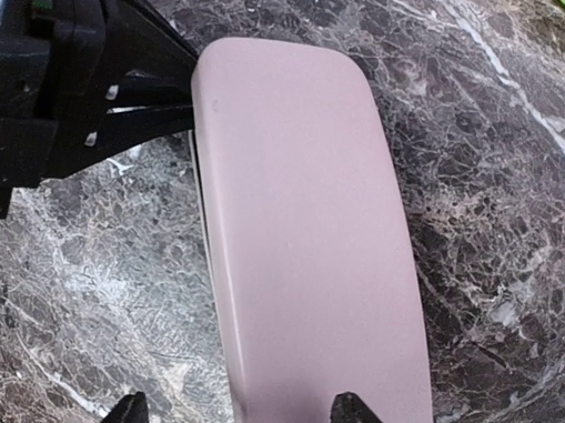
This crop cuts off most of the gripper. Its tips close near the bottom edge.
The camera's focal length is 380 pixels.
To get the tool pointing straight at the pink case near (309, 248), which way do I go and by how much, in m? 0.021 m to the right, then 0.030 m up
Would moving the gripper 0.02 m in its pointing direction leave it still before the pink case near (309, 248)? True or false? true
